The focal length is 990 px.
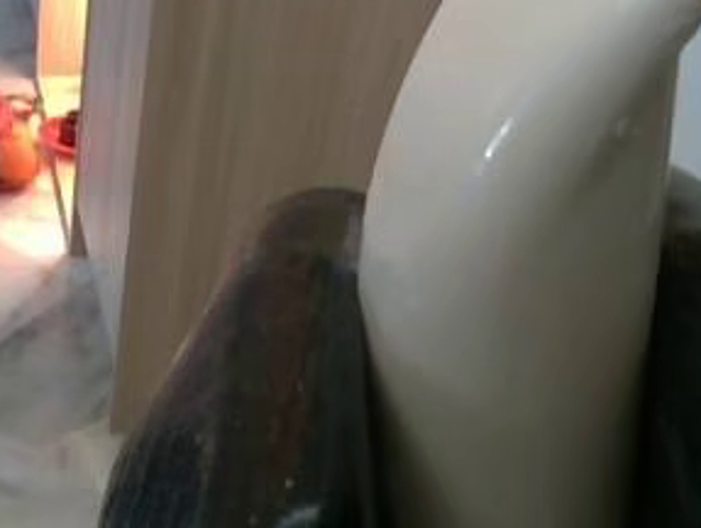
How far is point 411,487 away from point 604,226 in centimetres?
2.4

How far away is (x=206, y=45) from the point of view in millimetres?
975

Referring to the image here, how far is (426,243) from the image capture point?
0.201 ft

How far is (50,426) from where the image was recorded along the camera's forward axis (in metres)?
1.22

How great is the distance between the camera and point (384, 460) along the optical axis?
71 millimetres

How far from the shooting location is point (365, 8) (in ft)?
3.29

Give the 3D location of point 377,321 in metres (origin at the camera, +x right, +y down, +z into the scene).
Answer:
(0.002, 0.004, 0.067)

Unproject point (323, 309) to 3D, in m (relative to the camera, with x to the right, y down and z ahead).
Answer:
(-0.002, 0.003, 0.068)

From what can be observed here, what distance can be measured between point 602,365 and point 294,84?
983 millimetres

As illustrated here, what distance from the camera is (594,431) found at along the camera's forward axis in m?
0.07

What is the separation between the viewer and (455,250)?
0.06m

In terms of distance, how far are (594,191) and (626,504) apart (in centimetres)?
2.7

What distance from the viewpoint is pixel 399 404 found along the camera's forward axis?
6.8 centimetres

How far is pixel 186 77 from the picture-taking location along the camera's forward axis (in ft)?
3.24

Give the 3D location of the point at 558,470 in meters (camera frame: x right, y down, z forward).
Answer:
(0.014, 0.014, 0.070)
